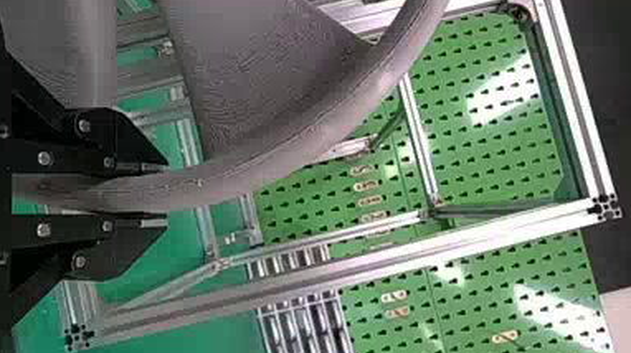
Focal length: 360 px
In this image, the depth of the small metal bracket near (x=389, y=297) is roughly 43 inches.
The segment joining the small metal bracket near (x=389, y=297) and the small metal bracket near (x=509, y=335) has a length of 15 inches.
